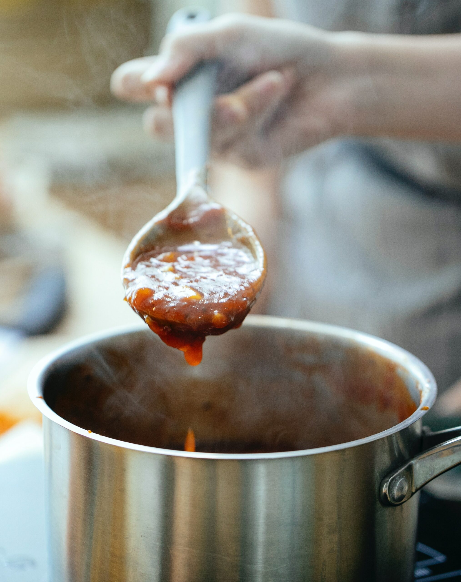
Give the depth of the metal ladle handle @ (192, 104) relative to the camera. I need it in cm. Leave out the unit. 49
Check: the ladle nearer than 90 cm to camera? yep
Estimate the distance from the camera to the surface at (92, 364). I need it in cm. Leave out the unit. 45
